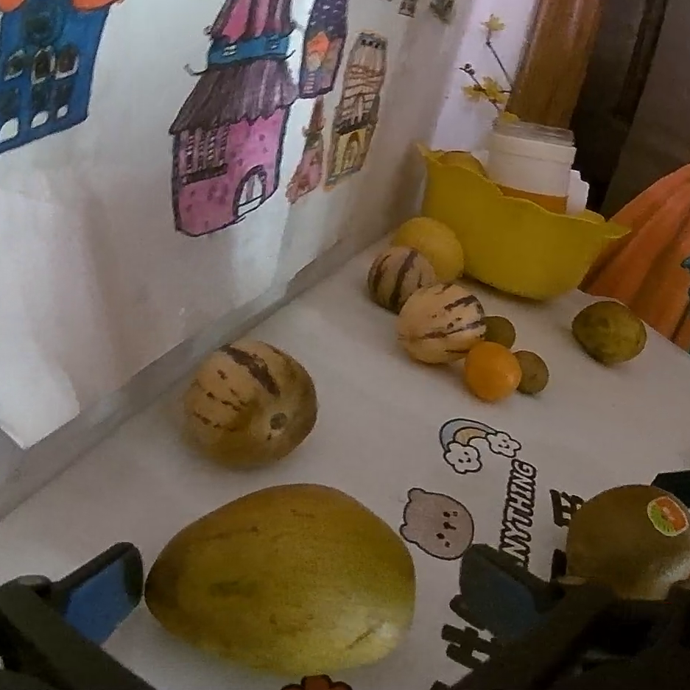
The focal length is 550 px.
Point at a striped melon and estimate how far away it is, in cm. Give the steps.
Position in the image: (442, 320)
Endpoints: (396, 324), (484, 324)
Span in the image = 484 - 396 = 88 px
Physical span ~ 5.3 cm
Depth = focal length * physical span / span in the image = 550 * 5.3 / 88 = 33.1 cm
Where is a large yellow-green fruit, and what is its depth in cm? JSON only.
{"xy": [290, 580], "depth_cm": 12.6}
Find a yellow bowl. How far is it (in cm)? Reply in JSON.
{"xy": [527, 251], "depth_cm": 42.1}
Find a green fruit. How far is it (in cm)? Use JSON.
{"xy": [610, 331], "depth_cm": 39.1}
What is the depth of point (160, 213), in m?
0.177
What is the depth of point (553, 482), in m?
0.262
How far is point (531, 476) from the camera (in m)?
0.263
